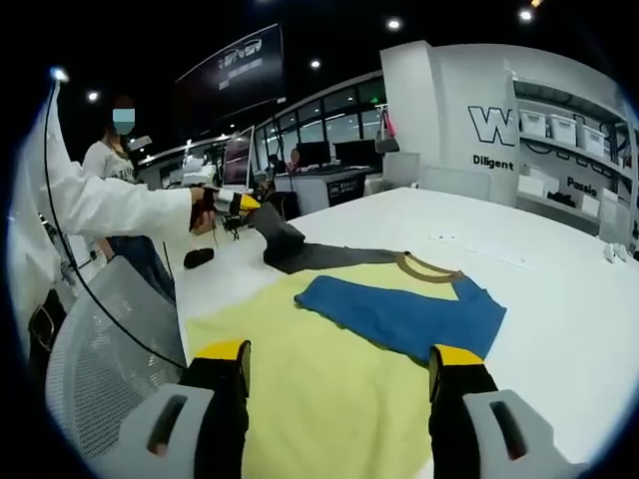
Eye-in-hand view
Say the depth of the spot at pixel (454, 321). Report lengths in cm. Approx. 24.1cm
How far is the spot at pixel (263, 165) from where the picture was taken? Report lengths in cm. Approx. 533.8cm
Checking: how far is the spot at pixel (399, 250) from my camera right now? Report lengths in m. Approx. 0.450m
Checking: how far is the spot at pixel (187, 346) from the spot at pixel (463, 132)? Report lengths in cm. Approx. 294.4cm
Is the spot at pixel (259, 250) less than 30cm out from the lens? No
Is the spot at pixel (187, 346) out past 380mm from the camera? No
